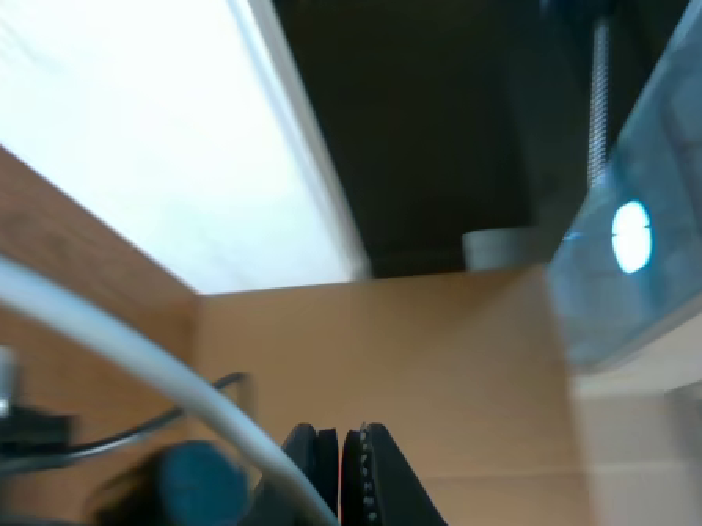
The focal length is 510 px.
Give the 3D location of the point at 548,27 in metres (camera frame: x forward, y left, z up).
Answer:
(0.646, -0.248, 0.296)

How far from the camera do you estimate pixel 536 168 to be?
89.2 centimetres

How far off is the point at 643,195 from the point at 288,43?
2839 mm

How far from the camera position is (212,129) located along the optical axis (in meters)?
0.632

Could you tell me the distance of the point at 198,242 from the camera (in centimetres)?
92.1

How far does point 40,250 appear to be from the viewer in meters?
0.678

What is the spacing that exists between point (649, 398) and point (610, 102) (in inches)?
114.79

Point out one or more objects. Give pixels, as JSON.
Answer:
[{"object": "white cable", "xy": [73, 308]}]

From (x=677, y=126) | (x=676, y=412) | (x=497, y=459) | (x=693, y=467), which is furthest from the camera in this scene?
(x=676, y=412)

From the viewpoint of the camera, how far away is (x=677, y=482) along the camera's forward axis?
113.80 inches

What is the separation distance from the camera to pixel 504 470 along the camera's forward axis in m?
0.942

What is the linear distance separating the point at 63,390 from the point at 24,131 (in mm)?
348

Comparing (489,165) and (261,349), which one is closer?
(489,165)

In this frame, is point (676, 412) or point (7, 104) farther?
point (676, 412)

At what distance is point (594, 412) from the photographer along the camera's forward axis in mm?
3099

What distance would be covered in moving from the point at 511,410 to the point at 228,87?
0.771 m

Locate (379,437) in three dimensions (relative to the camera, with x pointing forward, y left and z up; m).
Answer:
(0.085, -0.005, -0.029)

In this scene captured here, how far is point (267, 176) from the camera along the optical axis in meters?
0.738
